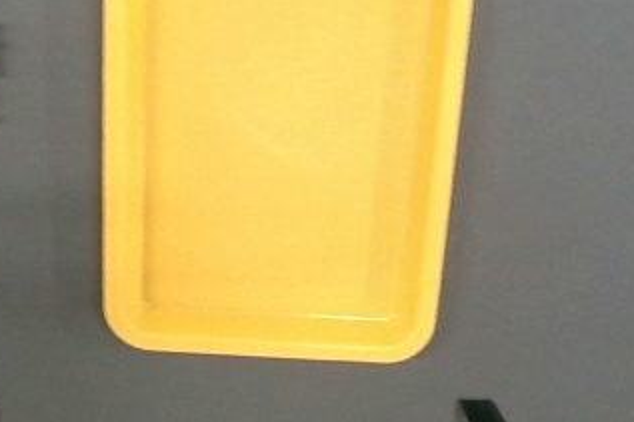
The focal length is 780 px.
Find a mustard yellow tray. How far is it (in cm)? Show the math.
Location: (287, 67)
Endpoints: (105, 134), (454, 154)
Apparent size = sqrt((454 - 105)^2 + (154 - 134)^2) = 350 px
Physical size ≈ 26.6 cm
Depth = focal length * physical size / apparent size = 780 * 26.6 / 350 = 59.3 cm
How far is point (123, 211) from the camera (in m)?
0.61
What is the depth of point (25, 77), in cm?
61.0
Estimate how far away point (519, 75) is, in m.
0.60
